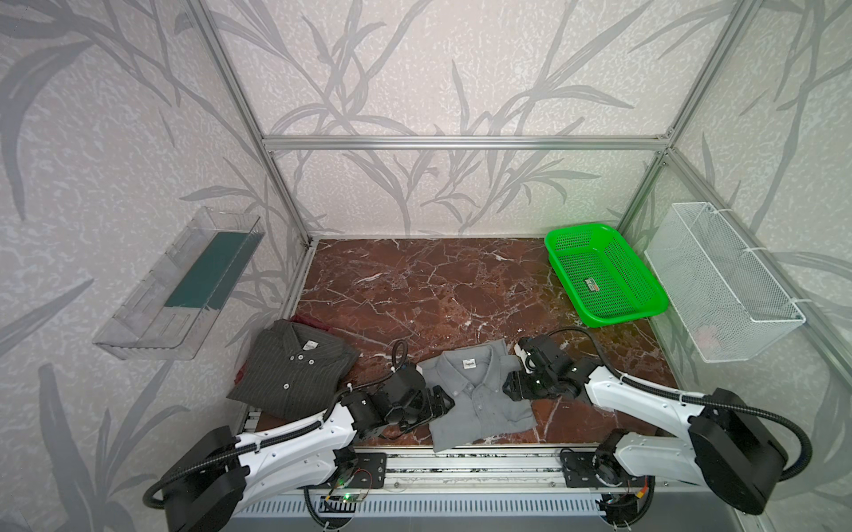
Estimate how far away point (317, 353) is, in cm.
87.0
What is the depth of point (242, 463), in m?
0.436
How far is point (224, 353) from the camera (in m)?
0.845
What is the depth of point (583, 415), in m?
0.845
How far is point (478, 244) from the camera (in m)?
1.233
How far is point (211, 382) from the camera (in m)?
0.795
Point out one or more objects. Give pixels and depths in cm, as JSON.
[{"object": "green plastic basket", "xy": [602, 280], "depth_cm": 111.5}, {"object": "dark striped folded shirt", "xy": [292, 358], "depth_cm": 87.2}]
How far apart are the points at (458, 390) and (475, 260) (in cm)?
49.1
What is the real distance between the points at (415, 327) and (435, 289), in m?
0.155
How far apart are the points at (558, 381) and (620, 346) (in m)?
0.418
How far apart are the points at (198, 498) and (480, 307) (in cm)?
78.7
